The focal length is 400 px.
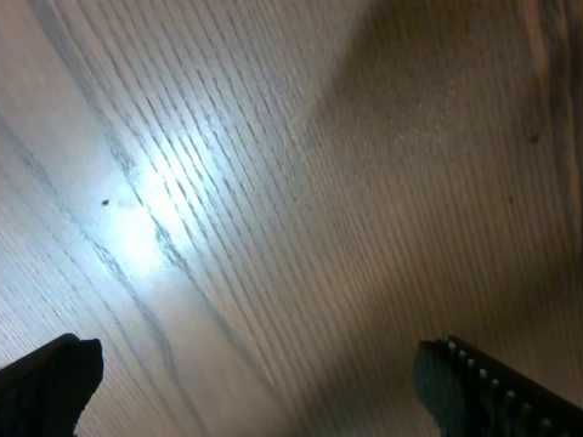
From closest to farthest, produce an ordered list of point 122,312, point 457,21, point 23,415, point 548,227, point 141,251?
point 23,415 → point 457,21 → point 548,227 → point 141,251 → point 122,312

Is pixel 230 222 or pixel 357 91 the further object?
pixel 230 222

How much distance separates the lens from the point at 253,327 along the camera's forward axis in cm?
23.7

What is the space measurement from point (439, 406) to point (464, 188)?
4.94 inches

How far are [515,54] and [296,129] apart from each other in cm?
9.4

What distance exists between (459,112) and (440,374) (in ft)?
0.41

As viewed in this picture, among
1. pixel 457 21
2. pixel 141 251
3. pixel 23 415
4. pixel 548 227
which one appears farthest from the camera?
pixel 141 251

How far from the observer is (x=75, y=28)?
6.88 inches

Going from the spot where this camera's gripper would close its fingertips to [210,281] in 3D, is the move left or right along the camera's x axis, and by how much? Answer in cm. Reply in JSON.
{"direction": "left", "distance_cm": 3.8}

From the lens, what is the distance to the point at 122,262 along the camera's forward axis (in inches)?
8.92

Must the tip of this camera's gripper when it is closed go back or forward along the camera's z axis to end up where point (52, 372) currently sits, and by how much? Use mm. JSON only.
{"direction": "back", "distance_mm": 22}

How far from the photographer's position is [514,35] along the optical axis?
0.16 meters

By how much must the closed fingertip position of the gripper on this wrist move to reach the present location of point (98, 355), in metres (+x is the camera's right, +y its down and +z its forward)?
(-0.041, 0.001, 0.003)

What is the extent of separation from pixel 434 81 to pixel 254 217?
105 millimetres

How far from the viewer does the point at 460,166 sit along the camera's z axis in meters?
0.19

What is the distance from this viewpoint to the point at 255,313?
233mm

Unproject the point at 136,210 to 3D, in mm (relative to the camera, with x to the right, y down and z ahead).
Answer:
(-86, -4, 211)

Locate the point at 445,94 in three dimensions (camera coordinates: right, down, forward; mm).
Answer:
(65, -54, 175)

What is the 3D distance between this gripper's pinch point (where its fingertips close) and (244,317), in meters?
0.14

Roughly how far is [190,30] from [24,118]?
0.335ft

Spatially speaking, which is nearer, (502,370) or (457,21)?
(502,370)

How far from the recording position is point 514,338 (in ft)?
0.73

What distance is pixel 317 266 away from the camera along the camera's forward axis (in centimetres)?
21.6

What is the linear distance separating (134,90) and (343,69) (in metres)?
0.10

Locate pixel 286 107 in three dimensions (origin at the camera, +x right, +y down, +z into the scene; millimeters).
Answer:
(-3, -51, 182)

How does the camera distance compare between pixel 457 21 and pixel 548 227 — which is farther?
pixel 548 227

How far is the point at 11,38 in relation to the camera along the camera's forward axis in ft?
0.59
